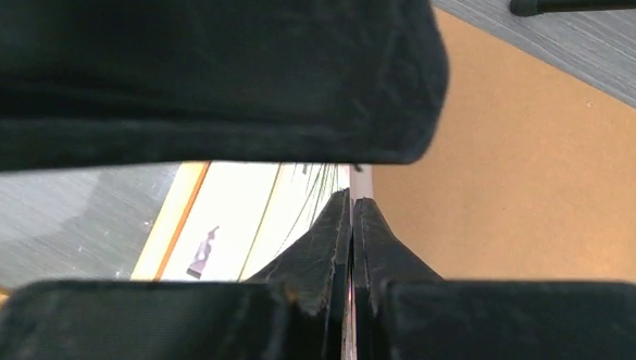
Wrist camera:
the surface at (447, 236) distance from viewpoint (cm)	37
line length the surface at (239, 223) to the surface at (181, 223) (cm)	5
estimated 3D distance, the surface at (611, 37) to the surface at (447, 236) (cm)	22
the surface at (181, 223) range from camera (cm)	38
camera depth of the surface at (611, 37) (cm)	37
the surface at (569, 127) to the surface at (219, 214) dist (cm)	29
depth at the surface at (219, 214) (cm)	38
